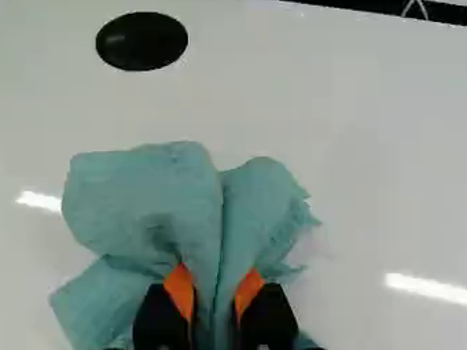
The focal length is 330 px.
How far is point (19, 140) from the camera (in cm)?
24.7
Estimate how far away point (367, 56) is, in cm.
30.4
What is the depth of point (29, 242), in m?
0.208
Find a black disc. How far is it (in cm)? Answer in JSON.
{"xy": [139, 41], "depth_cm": 30.2}
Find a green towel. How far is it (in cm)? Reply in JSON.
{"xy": [154, 207], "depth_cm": 14.9}
